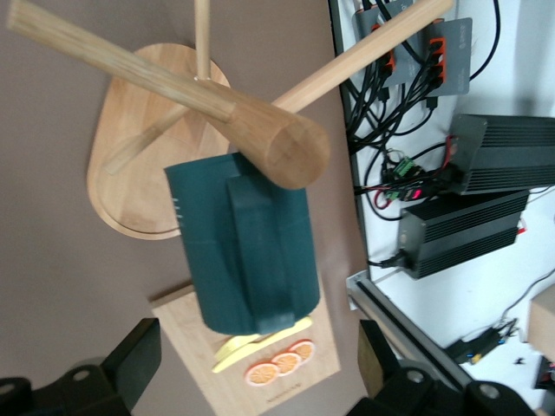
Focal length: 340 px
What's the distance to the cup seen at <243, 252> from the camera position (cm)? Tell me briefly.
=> The cup seen at <243, 252> has a depth from the camera of 13.2 centimetres.
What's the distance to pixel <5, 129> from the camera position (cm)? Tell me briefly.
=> Pixel <5, 129> has a depth from the camera of 31.1 centimetres.
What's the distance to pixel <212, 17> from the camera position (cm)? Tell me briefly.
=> Pixel <212, 17> has a depth from the camera of 33.7 centimetres.
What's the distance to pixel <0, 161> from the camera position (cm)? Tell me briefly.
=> Pixel <0, 161> has a depth from the camera of 31.9 centimetres.
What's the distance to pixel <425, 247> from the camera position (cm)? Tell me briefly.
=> Pixel <425, 247> has a depth from the camera of 54.8 centimetres.
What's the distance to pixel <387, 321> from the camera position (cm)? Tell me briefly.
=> Pixel <387, 321> has a depth from the camera of 50.4 centimetres.
